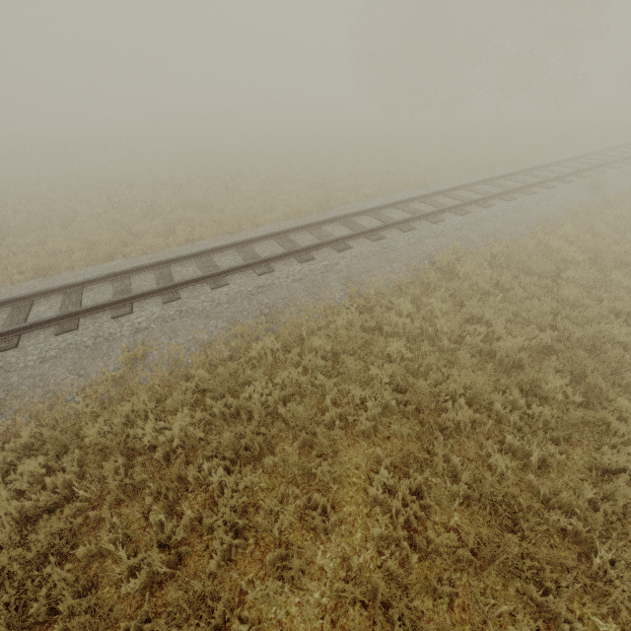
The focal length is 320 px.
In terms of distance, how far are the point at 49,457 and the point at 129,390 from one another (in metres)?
1.46

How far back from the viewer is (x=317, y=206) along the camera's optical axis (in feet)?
42.0

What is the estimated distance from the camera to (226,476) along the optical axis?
4500 mm

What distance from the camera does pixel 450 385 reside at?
534cm

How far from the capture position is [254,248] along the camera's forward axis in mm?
9578

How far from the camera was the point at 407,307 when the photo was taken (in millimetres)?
7094

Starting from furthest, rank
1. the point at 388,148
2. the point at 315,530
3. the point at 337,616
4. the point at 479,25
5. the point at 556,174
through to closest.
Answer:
the point at 479,25 → the point at 388,148 → the point at 556,174 → the point at 315,530 → the point at 337,616

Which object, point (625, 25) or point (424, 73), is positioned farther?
point (625, 25)

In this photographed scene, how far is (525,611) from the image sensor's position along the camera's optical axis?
339cm

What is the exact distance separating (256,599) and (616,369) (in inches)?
279

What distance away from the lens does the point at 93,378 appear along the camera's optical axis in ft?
17.6

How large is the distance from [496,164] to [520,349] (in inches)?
530

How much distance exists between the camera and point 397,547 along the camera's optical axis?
3918 millimetres

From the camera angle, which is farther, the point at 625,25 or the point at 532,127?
the point at 625,25

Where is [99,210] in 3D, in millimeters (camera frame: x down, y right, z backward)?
(-4727, -9742, -14203)

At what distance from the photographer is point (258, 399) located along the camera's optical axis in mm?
5434

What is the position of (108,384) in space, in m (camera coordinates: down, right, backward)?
(1.28, -3.87, -5.91)

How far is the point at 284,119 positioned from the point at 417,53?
19491 millimetres

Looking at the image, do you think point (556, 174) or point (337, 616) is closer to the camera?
point (337, 616)

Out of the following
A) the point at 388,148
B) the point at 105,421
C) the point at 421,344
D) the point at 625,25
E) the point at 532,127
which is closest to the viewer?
the point at 105,421
